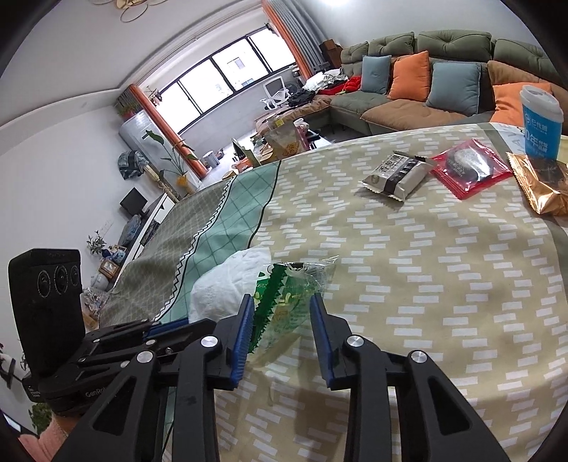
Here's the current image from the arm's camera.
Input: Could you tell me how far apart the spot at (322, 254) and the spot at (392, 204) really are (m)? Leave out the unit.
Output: 0.071
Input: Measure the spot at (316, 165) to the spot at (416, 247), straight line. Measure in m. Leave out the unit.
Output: 0.156
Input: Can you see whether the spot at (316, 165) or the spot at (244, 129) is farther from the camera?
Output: spot at (244, 129)
